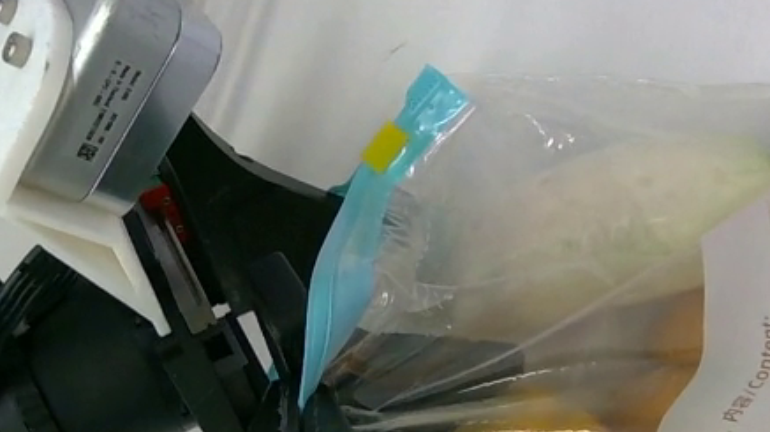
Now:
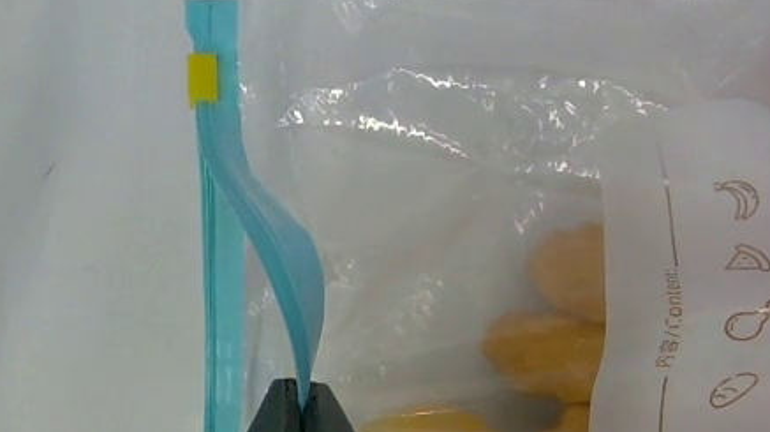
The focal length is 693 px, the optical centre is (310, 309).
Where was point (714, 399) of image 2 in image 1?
moved
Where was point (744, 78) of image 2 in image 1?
out of view
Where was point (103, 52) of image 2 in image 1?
out of view
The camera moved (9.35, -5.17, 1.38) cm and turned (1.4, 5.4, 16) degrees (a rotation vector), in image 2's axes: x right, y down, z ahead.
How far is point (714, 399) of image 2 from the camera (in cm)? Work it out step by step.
Match in image 1: it moved, so can't triangulate
Depth ≈ 17.7 cm
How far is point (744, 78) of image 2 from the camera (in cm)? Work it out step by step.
Match in image 1: out of view, so can't triangulate
Depth ≈ 23.2 cm
